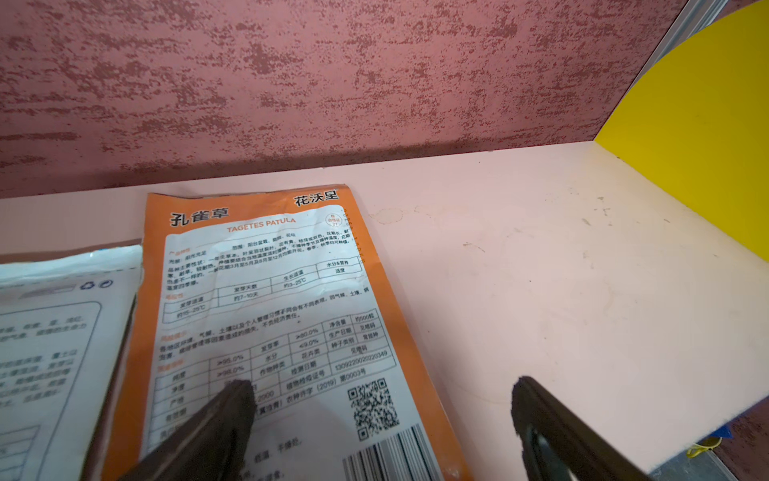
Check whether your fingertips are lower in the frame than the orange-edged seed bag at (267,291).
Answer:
yes
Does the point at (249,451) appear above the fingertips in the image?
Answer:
no
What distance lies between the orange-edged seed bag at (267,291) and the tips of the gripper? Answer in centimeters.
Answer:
6.6 centimeters
